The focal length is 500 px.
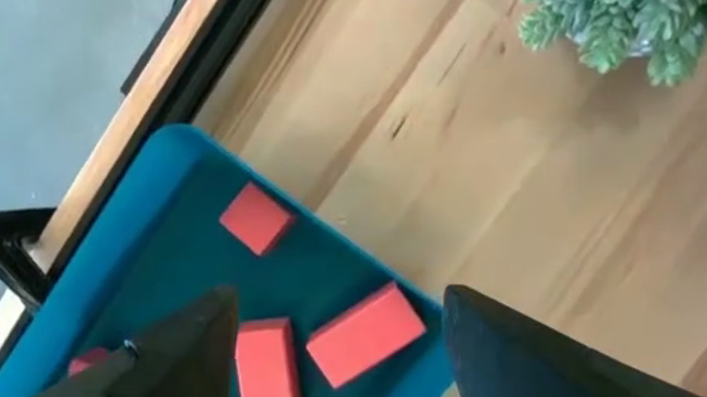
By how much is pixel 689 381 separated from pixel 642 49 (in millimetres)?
190

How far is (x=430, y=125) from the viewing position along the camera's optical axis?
298 millimetres

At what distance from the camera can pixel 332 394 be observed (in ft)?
0.972

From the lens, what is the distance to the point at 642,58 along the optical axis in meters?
0.293

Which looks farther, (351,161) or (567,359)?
(351,161)

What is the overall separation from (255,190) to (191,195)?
0.053 metres

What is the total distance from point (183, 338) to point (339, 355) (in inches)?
7.98

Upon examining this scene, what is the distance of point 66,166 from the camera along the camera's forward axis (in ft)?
3.797

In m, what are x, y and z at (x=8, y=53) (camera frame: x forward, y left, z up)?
(1.173, 0.869, 0.367)

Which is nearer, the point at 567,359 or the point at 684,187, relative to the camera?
the point at 567,359

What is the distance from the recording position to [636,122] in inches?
11.55

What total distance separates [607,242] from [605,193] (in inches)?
1.09

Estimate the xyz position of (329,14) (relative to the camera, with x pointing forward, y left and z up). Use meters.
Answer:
(0.301, 0.015, 0.110)

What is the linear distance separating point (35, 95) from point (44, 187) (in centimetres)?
23.4

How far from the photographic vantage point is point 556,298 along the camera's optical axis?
0.294 m

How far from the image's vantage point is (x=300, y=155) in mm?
301

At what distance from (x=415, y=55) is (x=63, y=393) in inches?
10.80

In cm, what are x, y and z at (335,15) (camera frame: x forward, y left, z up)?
(30.1, 1.1, 10.9)

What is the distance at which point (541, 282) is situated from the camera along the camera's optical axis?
0.294 m

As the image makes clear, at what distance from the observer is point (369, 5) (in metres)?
0.300

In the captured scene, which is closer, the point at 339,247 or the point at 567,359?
the point at 567,359
